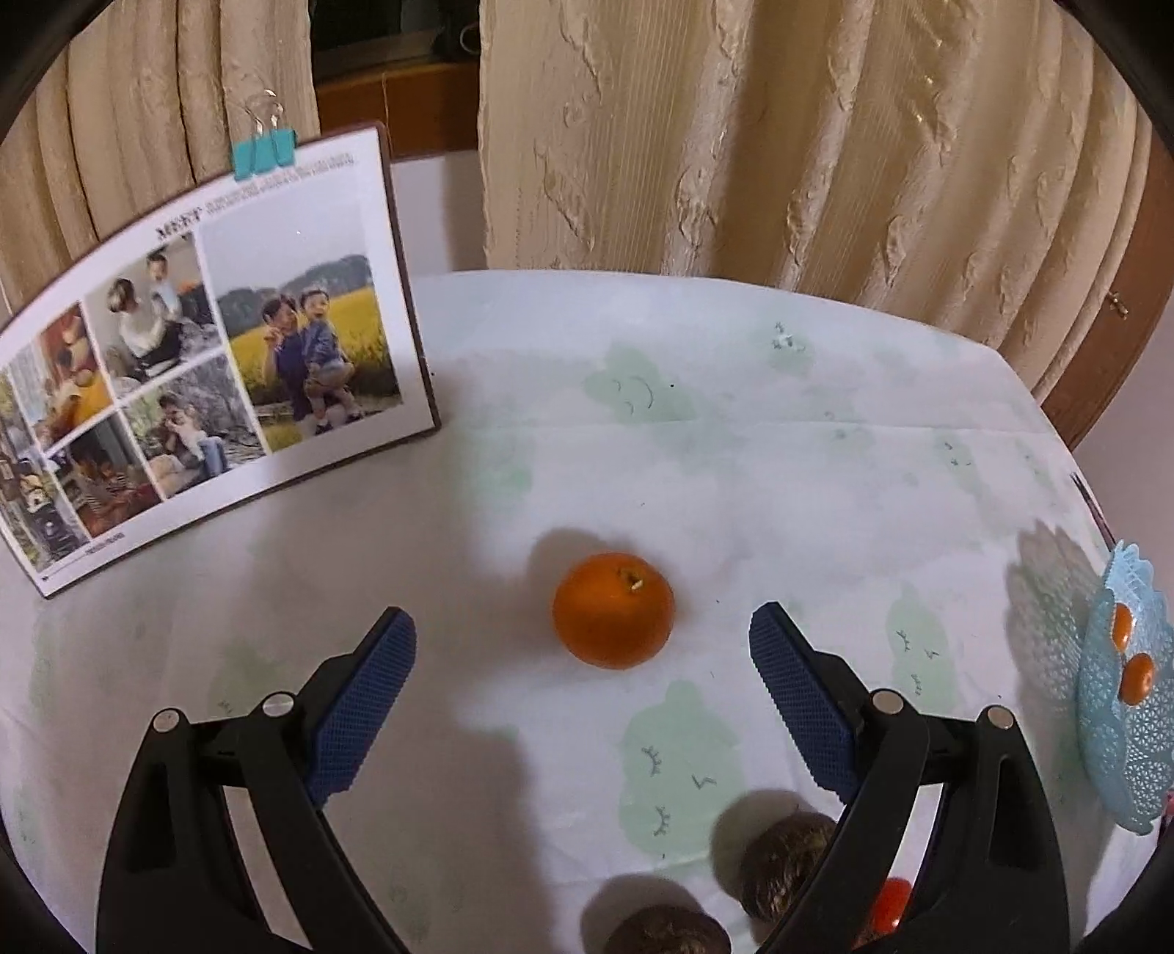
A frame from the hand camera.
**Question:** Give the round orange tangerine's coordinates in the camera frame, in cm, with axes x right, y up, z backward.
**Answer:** [0.9, -3.7, -13.0]

